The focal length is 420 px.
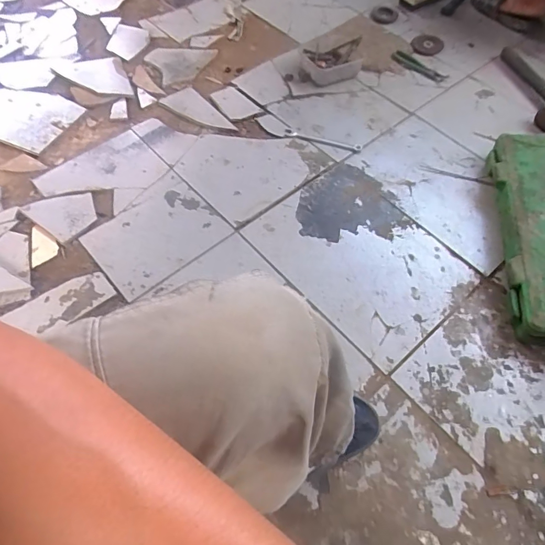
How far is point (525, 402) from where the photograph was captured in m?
0.684

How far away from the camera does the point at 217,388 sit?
0.651 ft

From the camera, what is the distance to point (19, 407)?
150 mm

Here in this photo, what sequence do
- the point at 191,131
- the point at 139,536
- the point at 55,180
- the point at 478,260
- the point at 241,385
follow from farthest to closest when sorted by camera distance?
the point at 191,131
the point at 55,180
the point at 478,260
the point at 241,385
the point at 139,536

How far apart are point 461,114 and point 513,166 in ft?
0.793

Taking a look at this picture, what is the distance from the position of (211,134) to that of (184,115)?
0.094m

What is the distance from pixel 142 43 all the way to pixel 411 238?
0.946 metres

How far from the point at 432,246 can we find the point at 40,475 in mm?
820

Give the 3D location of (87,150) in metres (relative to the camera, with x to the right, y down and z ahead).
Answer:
(-0.425, -0.281, 0.968)

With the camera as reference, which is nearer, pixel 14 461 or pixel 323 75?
pixel 14 461

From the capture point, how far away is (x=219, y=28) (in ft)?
4.025

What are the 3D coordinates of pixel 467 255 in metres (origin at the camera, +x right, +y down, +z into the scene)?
(0.386, -0.034, 0.832)

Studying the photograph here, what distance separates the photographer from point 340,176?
0.936 metres

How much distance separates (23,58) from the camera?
1.111 metres

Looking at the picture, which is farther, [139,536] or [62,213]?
[62,213]

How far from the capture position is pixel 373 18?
118.4cm

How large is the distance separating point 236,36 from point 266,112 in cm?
30.3

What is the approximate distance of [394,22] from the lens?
47.24 inches

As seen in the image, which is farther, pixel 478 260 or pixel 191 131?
pixel 191 131

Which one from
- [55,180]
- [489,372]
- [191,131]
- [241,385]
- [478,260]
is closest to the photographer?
[241,385]

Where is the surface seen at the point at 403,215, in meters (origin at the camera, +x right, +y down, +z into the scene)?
(0.276, -0.121, 0.888)

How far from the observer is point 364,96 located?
1.077m

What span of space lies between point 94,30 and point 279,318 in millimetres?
1316
